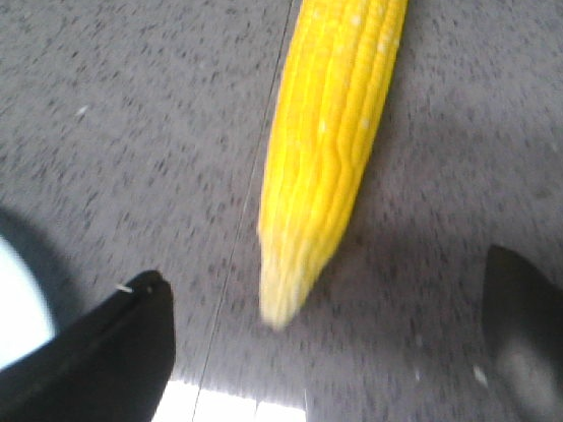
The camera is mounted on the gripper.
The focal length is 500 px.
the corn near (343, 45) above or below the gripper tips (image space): above
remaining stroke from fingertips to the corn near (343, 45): 12.9 cm
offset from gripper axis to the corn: 0.6 cm to the right / 4.3 cm up
